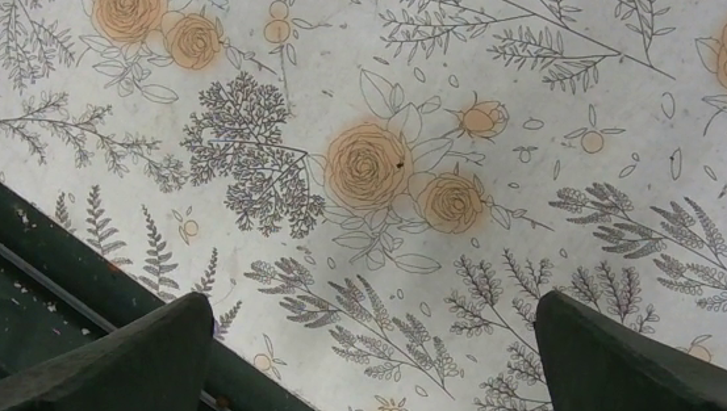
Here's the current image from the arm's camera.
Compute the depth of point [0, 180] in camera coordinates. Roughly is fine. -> 30 centimeters
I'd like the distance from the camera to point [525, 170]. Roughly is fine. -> 25 centimeters
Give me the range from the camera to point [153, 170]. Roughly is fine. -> 28 centimeters
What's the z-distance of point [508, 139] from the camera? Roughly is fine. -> 25 centimeters
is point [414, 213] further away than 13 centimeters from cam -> yes
